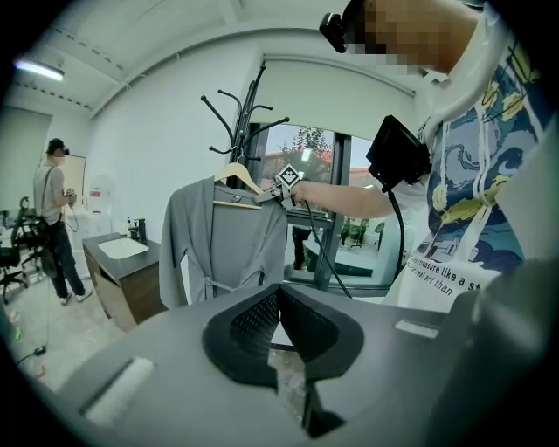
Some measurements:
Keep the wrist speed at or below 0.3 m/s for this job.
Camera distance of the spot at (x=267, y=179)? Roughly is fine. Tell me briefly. 1009 mm from the camera.
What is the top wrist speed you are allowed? 0.3 m/s
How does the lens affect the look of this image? The wide-angle lens bends straight lines and leaves the corners dark.
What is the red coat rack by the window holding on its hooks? The coat rack is black, not red.
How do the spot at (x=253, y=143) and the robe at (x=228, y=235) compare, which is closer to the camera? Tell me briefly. The robe at (x=228, y=235) is closest.
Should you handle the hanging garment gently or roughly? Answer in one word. Gently
